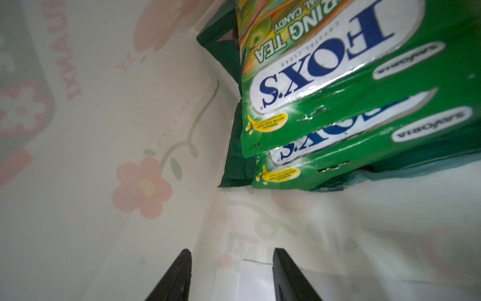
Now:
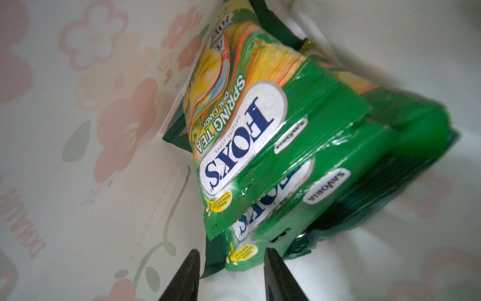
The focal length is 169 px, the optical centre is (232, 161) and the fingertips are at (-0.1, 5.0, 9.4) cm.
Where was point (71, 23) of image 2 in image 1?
out of view
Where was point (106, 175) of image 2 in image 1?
[143, 46]
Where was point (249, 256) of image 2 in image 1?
[285, 179]
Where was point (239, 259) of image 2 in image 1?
[272, 180]
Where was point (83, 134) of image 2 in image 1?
out of view
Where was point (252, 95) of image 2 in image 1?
out of view
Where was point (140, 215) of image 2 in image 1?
[170, 107]
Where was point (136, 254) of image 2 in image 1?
[163, 142]
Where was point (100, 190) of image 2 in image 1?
[134, 61]
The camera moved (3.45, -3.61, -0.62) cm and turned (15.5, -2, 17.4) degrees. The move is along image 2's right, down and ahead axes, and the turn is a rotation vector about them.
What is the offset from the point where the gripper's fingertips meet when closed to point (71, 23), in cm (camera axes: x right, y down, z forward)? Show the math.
Match in image 1: out of view, so can't triangulate
Estimated depth: about 8.0 cm
Right of the camera: about -7.5 cm
Down from the camera: about -6.1 cm
From the fingertips = (right, down, depth) - fingertips = (-7.5, -6.1, 8.0) - (-0.1, 5.0, 9.4) = (-7.4, -11.1, -1.4) cm
Between the fingers? no
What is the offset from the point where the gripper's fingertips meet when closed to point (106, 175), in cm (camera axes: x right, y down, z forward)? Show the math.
Match in image 1: (143, 46)
Lens distortion: small, but non-square pixels can throw off triangulation
Estimated depth: about 15.3 cm
Right of the camera: about -11.4 cm
Down from the camera: about 1.1 cm
From the fingertips = (right, down, depth) - fingertips = (-11.4, 1.1, 15.3) - (-0.1, 5.0, 9.4) = (-11.3, -3.9, 5.9) cm
Between the fingers? no
